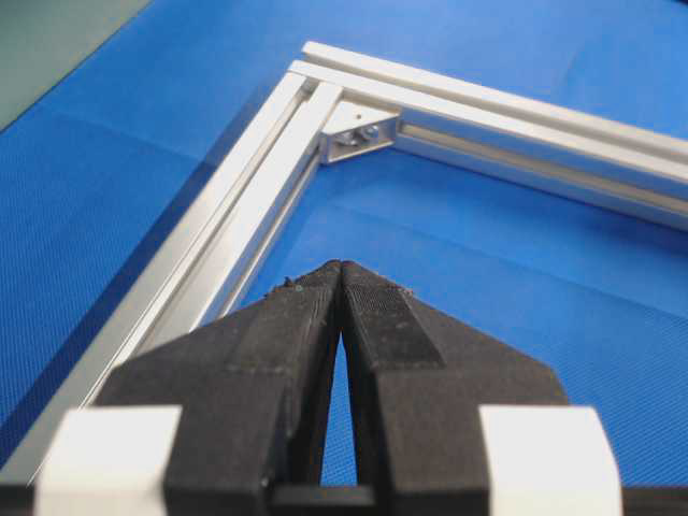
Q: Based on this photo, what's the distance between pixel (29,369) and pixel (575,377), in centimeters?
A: 20.5cm.
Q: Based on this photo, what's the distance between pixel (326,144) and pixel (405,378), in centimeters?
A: 24.6cm.
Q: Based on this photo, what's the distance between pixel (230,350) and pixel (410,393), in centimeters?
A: 2.4cm.
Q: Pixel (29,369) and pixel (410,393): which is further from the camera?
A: Pixel (29,369).
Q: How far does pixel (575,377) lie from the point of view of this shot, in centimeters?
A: 26.4cm.
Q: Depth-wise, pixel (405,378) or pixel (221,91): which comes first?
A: Pixel (405,378).
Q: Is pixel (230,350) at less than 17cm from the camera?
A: Yes.
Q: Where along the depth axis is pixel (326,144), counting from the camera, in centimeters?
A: 31.2cm.
